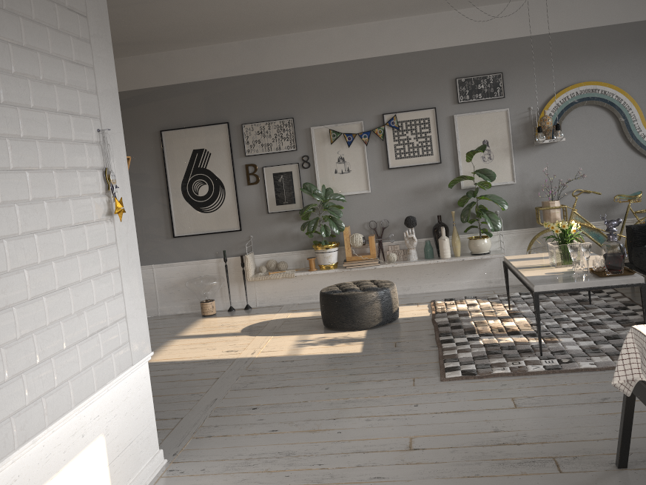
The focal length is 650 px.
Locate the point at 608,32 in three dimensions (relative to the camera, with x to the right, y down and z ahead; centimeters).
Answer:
(297, -218, 671)

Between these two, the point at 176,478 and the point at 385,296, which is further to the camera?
the point at 385,296

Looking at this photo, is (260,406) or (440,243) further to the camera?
(440,243)

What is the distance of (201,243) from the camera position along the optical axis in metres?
7.54

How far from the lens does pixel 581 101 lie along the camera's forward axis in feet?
22.3

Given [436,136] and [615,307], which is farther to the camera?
[436,136]

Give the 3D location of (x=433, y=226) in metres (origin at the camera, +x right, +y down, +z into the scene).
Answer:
(1.21, -0.18, 7.17)

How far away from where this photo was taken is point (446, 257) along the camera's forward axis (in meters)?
6.90

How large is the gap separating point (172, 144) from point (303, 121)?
1531mm

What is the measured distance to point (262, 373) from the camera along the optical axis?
4912 mm

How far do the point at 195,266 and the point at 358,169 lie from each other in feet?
7.18

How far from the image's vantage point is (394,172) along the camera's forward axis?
23.5ft

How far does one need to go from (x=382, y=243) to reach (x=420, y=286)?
0.63 m

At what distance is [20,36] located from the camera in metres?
2.48

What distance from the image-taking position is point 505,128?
273 inches

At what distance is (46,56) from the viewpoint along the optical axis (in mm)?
2654

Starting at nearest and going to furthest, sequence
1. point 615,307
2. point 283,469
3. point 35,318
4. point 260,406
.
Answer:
1. point 35,318
2. point 283,469
3. point 260,406
4. point 615,307

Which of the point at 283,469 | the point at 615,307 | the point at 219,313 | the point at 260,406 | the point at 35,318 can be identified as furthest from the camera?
the point at 219,313

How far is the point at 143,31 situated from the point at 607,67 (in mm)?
4743

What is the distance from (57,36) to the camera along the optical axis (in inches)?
108

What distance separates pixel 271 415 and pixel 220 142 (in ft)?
13.3

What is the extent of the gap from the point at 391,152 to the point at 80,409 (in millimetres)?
5011

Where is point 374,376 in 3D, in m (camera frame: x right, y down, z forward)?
(0.35, 0.92, 4.54)
